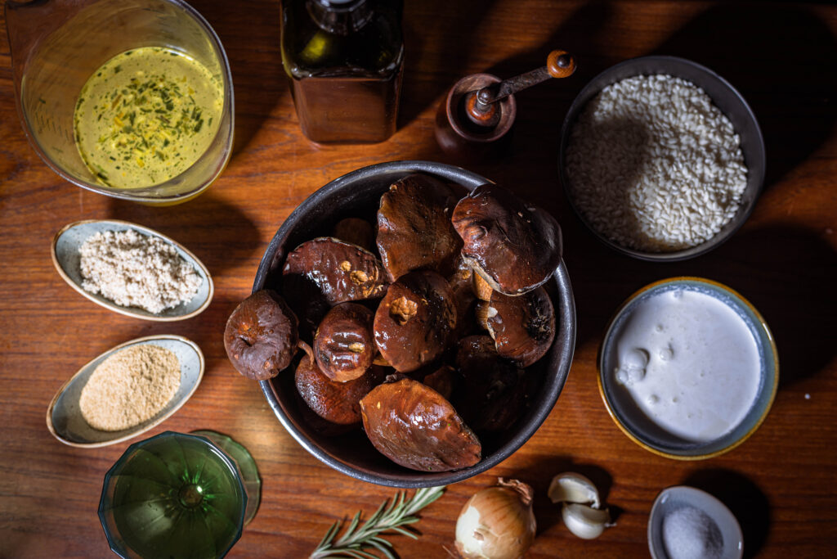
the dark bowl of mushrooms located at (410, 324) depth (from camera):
40.6 cm
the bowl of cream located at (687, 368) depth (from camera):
53.6 cm
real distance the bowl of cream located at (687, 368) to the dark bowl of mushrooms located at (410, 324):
24.9 cm
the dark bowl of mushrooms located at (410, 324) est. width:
21.1 cm
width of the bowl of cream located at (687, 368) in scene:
13.4 cm
